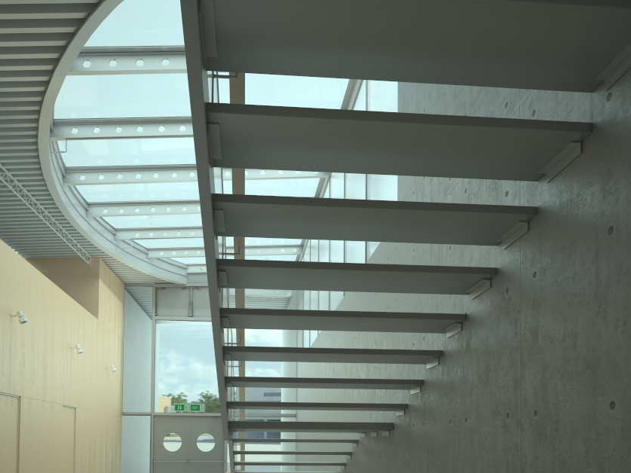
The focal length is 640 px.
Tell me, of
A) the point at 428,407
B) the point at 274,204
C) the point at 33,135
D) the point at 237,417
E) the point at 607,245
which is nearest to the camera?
the point at 607,245

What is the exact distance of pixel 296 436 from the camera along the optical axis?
16.5 metres

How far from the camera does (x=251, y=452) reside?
765cm

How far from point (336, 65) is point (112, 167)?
30.7 feet

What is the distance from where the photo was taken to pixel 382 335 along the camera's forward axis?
21.1ft

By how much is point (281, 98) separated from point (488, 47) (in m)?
7.19

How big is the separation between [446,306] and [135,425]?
14101 millimetres

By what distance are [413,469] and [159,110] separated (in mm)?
6566

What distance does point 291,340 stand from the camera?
17.7 metres

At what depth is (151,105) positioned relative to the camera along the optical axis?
373 inches

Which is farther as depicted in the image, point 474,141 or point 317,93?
point 317,93

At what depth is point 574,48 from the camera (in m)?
2.54

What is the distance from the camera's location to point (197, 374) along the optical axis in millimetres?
17099

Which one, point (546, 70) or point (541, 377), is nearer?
point (546, 70)

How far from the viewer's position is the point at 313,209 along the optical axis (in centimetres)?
312

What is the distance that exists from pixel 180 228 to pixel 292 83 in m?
6.37

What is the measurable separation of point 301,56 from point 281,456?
15.5 metres

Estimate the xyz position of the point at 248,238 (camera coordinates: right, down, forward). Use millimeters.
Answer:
(-1602, 68, 15849)

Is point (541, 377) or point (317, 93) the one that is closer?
point (541, 377)

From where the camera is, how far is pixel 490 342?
140 inches

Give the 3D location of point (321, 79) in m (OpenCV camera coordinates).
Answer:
(0.07, -1.94, 9.17)

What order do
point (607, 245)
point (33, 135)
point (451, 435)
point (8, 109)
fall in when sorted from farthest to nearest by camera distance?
point (33, 135) → point (8, 109) → point (451, 435) → point (607, 245)

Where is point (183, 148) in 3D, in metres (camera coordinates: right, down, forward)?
(-2.08, -1.33, 10.81)
